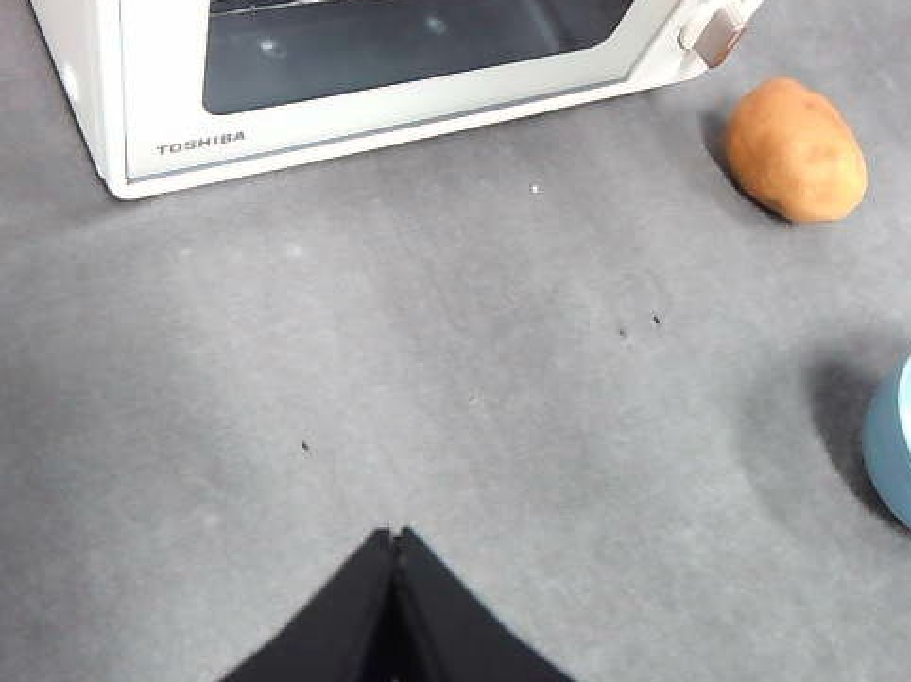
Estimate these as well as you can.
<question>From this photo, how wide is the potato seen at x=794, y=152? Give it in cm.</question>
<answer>About 9.6 centimetres across.</answer>
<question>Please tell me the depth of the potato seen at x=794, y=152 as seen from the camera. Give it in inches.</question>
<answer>It's 19.9 inches away.</answer>
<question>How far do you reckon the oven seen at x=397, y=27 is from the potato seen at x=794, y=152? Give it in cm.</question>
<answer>It's about 24.3 centimetres.</answer>
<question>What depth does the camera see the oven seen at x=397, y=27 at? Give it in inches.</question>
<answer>The depth is 19.1 inches.</answer>
